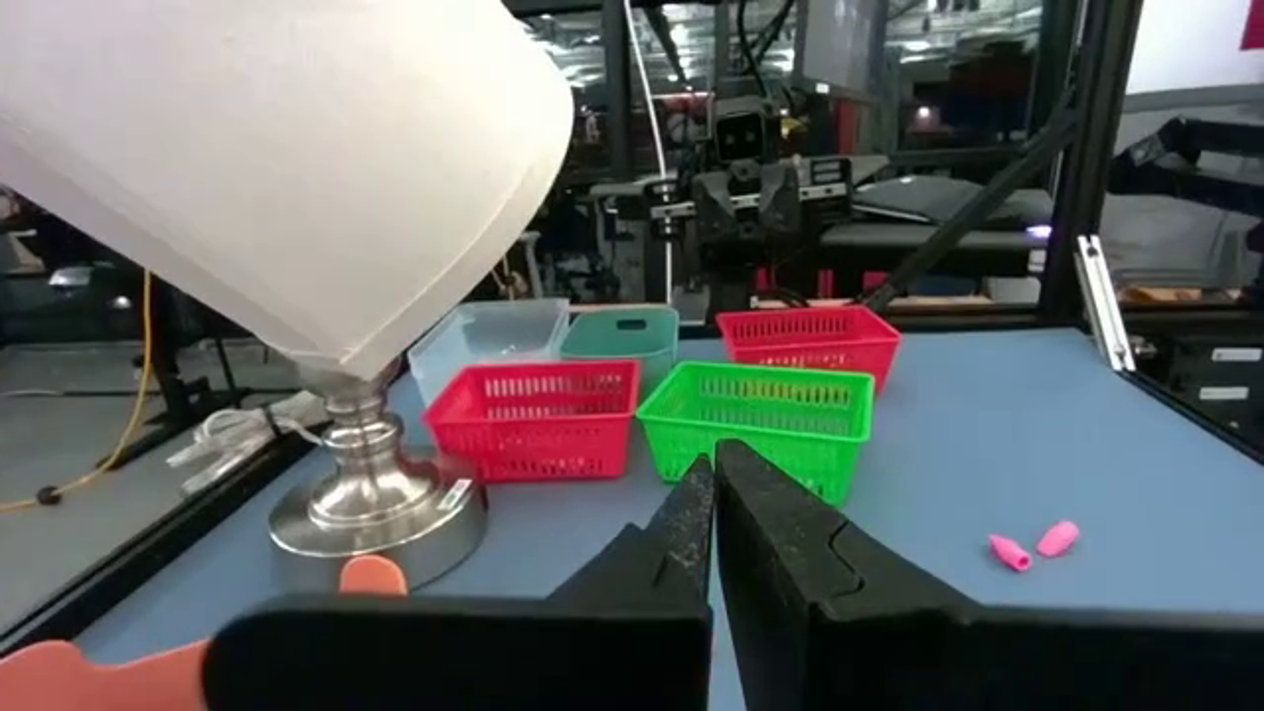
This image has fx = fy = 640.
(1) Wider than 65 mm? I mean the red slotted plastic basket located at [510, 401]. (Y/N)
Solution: Y
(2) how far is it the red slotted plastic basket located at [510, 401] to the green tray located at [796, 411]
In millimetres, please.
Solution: 238
